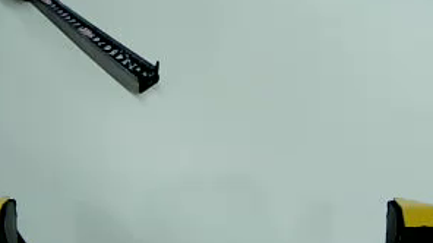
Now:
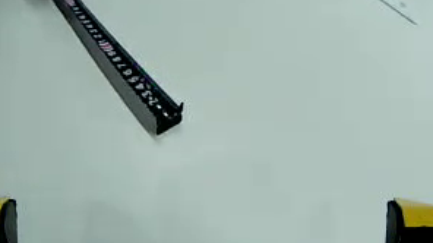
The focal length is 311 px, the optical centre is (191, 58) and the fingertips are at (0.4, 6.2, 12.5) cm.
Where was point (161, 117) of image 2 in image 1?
[141, 77]
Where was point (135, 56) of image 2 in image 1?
[111, 34]
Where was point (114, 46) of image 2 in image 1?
[93, 29]
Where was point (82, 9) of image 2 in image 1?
[59, 5]
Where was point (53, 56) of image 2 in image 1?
[38, 46]
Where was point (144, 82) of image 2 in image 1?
[122, 53]
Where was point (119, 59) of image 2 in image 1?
[98, 39]
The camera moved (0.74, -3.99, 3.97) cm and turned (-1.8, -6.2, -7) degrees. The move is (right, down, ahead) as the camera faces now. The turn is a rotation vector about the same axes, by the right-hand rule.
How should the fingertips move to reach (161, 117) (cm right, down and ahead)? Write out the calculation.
Match in image 1: (141, 77)
Lens distortion: small
Corrected for the turn = (141, 77) rotated by (1.8, 6.2, 7) degrees = (174, 63)
Shift in y = 63 - 117 = -54 px
Pixels from centre = 63 - 58 = 5 px
Depth = (focal length * move down - pixels from centre * move ahead) / shift = (311 * (-3.99) - 5 * 3.97) / (-54) = (-1240.89 - 19.85) / (-54) = -1260.74 / (-54) = 23.3 cm
Right of the camera: about -2.4 cm
Down from the camera: about 4.5 cm
Offset = (right, down, depth) - fingertips = (-2.4, 4.5, 23.3) - (0.4, 6.2, 12.5) = (-2.8, -1.7, 10.8) cm
Between the fingers? no
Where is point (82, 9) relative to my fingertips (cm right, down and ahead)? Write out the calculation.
Match in image 1: (59, 5)
Lens distortion: too large to triangulate
Depth by eye: about 32.8 cm
Right of the camera: about -12.2 cm
Down from the camera: about -5.5 cm
Offset = (right, down, depth) - fingertips = (-12.2, -5.5, 32.8) - (0.4, 6.2, 12.5) = (-12.6, -11.7, 20.3) cm
Between the fingers? no
